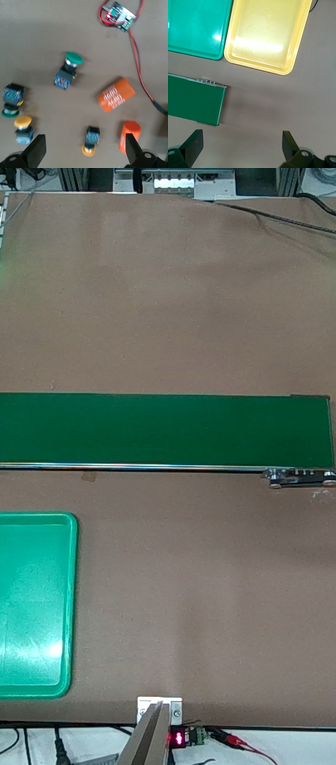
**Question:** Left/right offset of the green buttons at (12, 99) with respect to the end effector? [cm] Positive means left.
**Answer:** 18.0

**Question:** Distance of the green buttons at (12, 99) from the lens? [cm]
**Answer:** 31.2

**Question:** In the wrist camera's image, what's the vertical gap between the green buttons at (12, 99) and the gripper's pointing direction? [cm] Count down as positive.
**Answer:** -1.6

